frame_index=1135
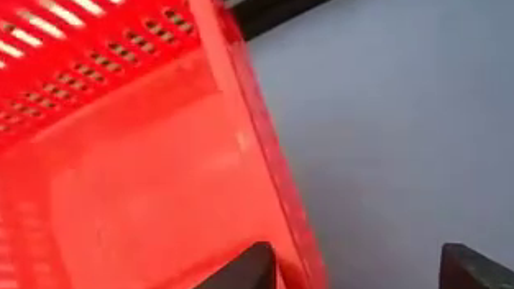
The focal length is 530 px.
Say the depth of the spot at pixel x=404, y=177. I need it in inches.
6.2 inches
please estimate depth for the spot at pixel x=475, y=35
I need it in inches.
7.0 inches
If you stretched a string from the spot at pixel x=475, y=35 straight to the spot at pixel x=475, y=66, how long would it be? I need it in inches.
0.6 inches
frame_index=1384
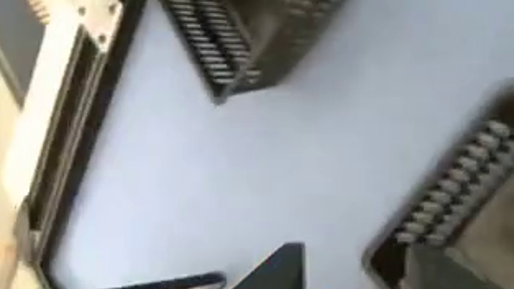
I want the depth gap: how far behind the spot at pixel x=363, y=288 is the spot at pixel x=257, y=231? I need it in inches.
2.8 inches
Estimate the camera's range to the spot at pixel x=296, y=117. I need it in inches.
14.1 inches
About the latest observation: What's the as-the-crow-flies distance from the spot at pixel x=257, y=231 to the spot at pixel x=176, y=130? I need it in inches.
4.9 inches
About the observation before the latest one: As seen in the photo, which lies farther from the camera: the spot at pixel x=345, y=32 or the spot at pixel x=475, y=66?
The spot at pixel x=345, y=32
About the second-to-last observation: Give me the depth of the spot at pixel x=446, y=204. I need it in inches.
5.7 inches
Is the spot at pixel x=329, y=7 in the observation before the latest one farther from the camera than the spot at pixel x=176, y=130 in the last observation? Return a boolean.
False
